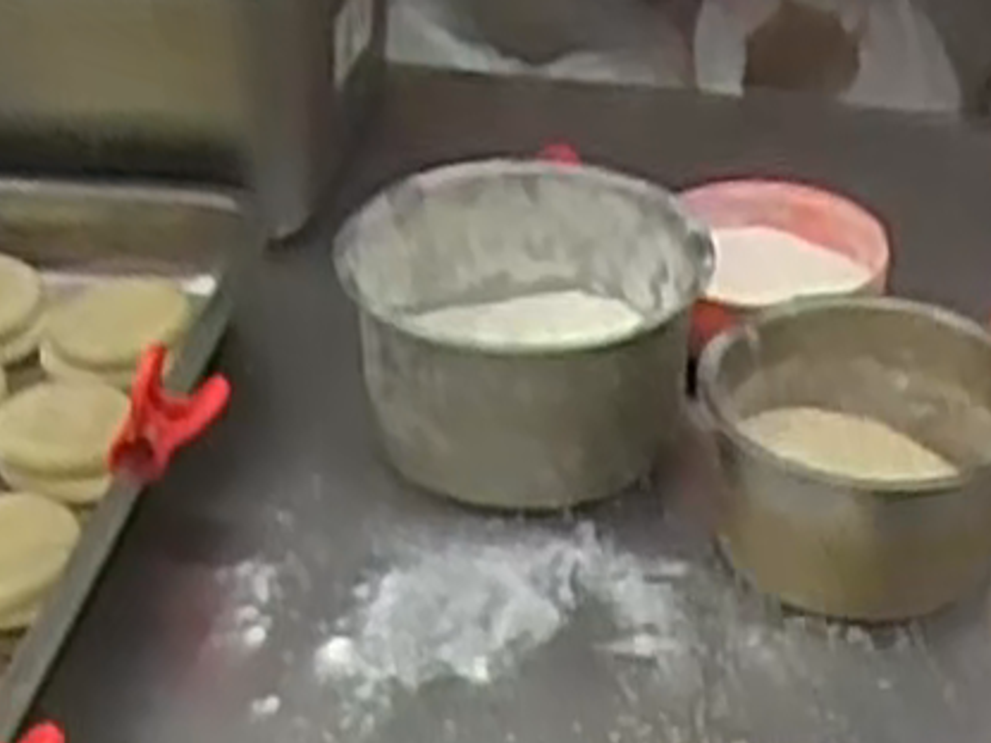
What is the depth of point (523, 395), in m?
0.763
